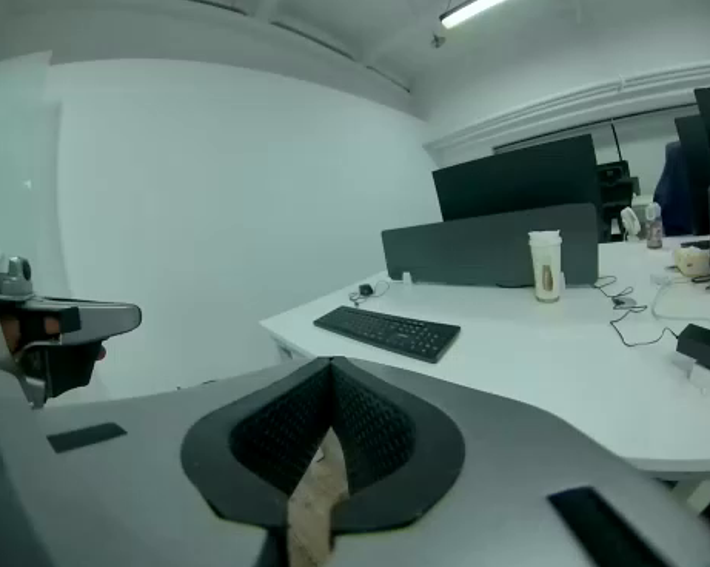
How much distance separates the camera from the keyboard near [385, 330] (m)?
0.634
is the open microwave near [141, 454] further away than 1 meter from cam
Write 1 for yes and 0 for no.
open microwave not found
Can you see whether pixel [361, 134] or pixel [150, 191] is farther from the camera?
pixel [361, 134]
Pixel [385, 241] — depth (m)?
1.044
